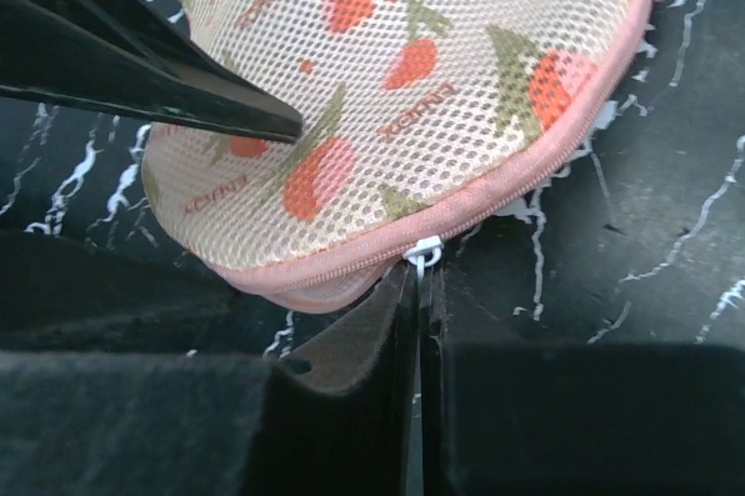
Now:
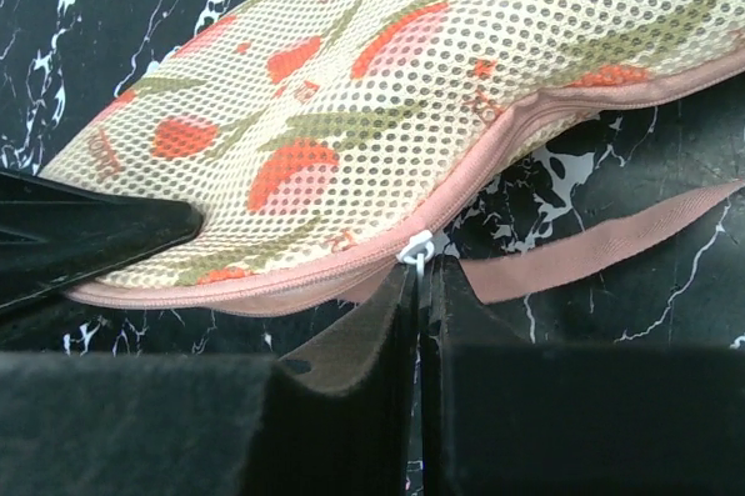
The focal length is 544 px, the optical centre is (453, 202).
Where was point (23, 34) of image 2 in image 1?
out of view
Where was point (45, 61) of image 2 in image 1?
out of view
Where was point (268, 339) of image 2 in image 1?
hidden
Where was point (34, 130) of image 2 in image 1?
hidden
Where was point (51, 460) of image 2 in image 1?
on the gripper
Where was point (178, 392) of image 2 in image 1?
on the gripper
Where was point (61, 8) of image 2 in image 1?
out of view
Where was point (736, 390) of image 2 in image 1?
on the gripper
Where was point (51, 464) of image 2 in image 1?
on the gripper
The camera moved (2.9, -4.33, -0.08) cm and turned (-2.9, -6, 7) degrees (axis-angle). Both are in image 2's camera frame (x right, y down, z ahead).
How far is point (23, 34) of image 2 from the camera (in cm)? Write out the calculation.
In image 1: out of view, so can't triangulate
Depth by eye ≈ 38.2 cm
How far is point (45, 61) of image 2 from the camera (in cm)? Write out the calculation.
In image 1: out of view, so can't triangulate
Depth by eye ≈ 37.0 cm
